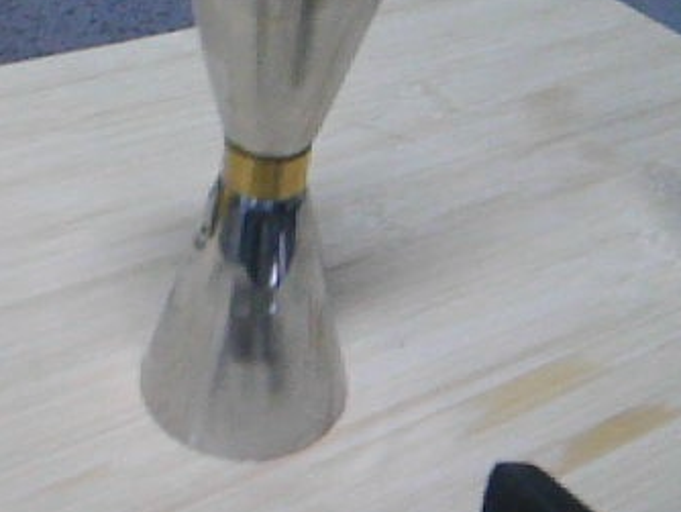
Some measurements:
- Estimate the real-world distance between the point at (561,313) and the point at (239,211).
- 3.7in
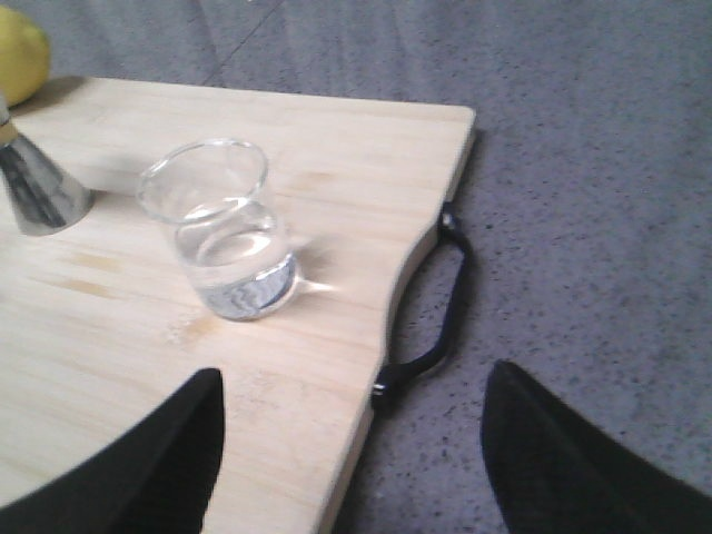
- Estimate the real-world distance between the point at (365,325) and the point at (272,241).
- 1.9in
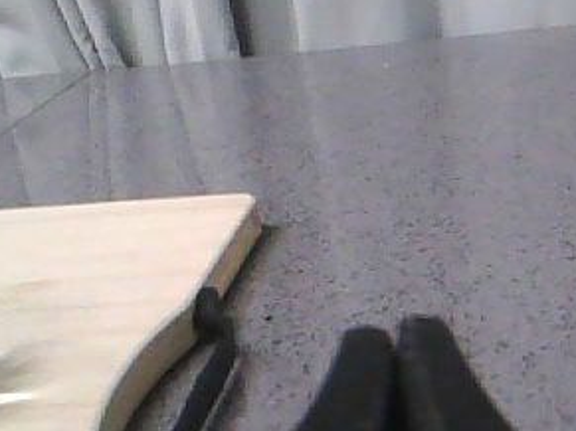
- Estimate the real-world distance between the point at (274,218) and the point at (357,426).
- 14.4in
